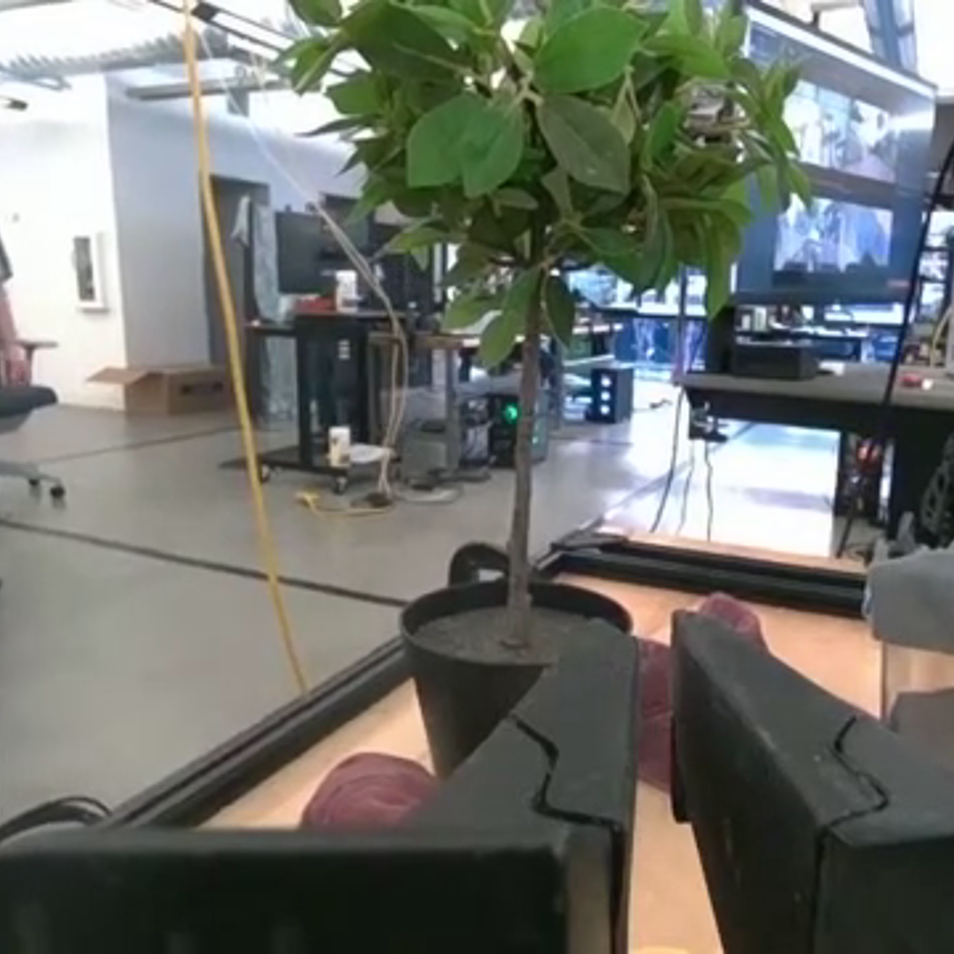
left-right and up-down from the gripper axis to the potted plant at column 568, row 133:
Left: 1.1 cm, up: 7.4 cm.
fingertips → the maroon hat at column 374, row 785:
29.2 cm.
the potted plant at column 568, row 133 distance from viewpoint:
39.7 cm.
